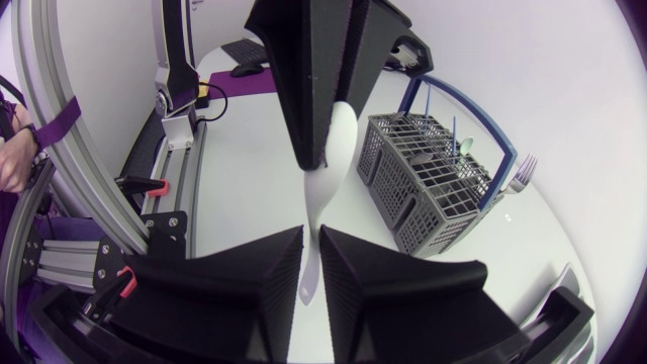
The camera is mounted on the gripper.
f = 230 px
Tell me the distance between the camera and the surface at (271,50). 9.2 centimetres
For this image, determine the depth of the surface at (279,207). 36.5 centimetres
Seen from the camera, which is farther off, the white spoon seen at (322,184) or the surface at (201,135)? the surface at (201,135)
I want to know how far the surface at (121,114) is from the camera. 129.4 centimetres
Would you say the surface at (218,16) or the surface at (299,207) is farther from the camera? the surface at (218,16)
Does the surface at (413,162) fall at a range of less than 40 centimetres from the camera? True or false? true
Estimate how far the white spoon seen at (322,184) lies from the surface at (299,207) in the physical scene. 29.5 centimetres
